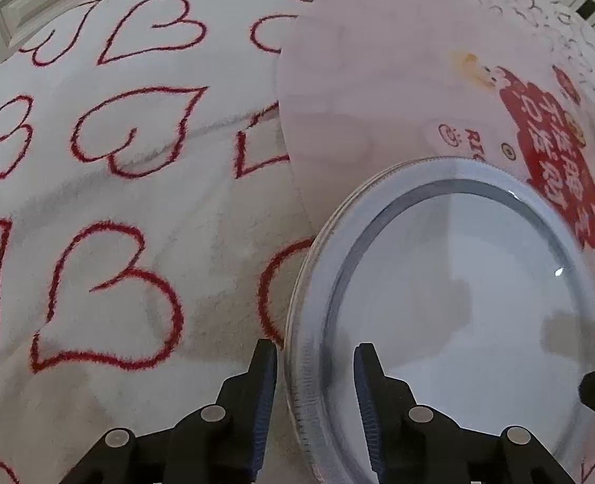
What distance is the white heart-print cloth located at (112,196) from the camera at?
About 5.9 inches
